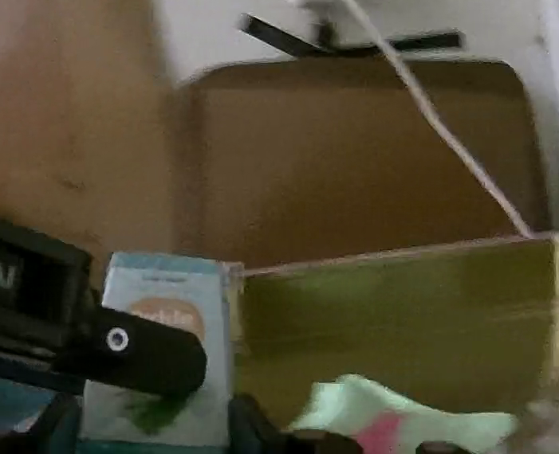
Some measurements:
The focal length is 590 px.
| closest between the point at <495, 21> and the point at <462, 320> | point at <462, 320> |
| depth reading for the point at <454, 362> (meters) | 0.42 |
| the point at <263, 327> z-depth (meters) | 0.48 |
